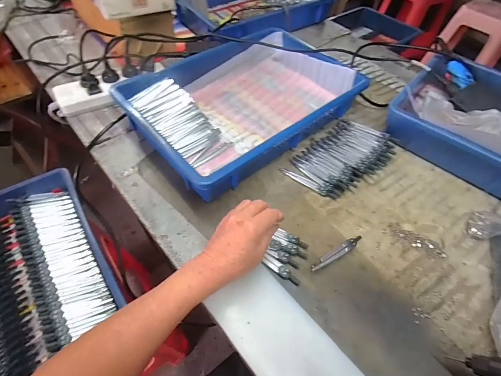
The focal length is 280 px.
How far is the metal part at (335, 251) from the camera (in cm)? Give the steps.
Edge pixels: (311, 271), (361, 236)
Physical size ≈ 9.1 cm
Apparent size = √((361 − 311)² + (271 − 236)²) = 61 px
Distance from the camera = focal length × physical size / apparent size = 280 × 9.1 / 61 = 41.8 cm
